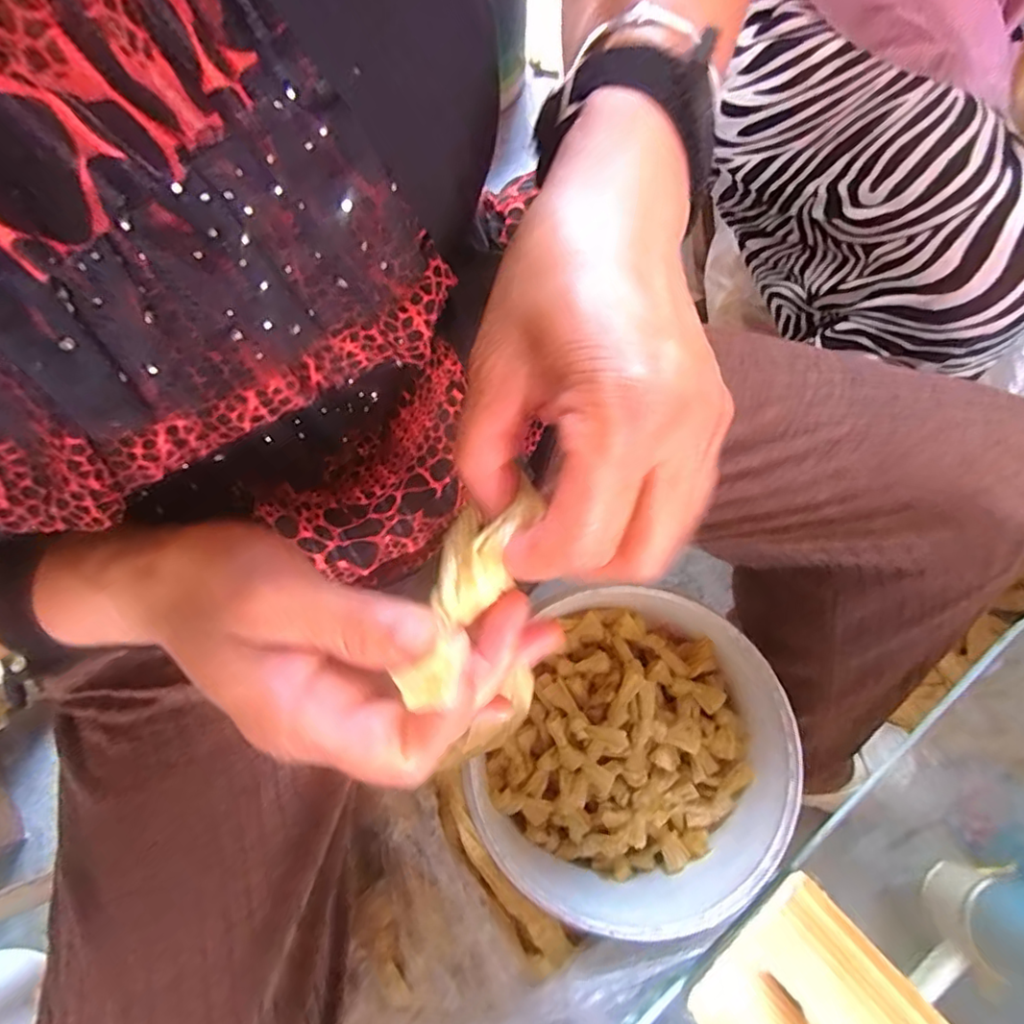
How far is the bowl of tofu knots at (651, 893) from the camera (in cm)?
51.2
